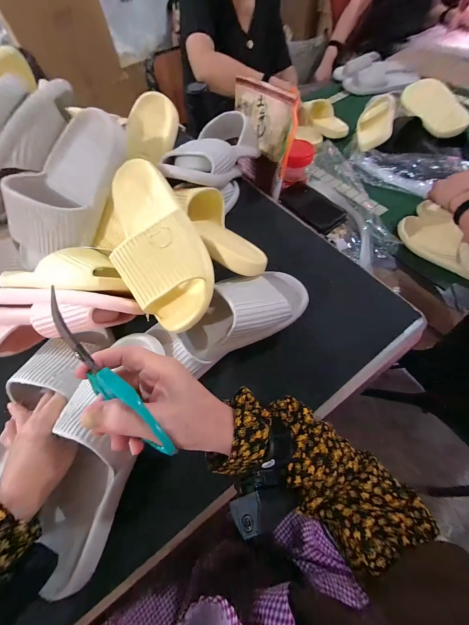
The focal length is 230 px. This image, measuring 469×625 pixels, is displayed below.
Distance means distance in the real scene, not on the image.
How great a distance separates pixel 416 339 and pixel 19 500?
528 millimetres

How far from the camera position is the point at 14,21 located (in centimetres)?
111.3

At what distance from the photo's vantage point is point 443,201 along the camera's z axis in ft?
1.71

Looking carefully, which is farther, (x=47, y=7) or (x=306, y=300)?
(x=47, y=7)

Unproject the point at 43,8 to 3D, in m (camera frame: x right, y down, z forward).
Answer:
(-0.909, -1.445, 1.116)

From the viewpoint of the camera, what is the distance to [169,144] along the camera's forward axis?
0.43m

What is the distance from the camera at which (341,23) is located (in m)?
1.24

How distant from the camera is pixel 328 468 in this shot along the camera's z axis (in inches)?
9.85

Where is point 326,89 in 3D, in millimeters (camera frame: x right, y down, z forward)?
(410, -996, 1048)

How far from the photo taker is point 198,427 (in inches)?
7.21

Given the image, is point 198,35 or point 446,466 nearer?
point 198,35

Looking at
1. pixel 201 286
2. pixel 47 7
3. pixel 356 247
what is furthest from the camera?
pixel 47 7

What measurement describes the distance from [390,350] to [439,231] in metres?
0.40

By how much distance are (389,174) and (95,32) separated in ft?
5.62

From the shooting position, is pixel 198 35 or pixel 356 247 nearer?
pixel 356 247

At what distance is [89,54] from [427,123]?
1717 millimetres

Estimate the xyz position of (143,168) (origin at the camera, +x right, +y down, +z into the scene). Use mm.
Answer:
(-125, -198, 323)

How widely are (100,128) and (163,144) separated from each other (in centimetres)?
13.6

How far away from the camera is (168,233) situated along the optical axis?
27.3 centimetres

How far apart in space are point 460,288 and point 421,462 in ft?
2.77

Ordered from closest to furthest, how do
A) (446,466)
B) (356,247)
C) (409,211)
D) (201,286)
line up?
(201,286)
(356,247)
(409,211)
(446,466)

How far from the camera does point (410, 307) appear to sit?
1.226ft

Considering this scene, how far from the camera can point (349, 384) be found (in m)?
0.34
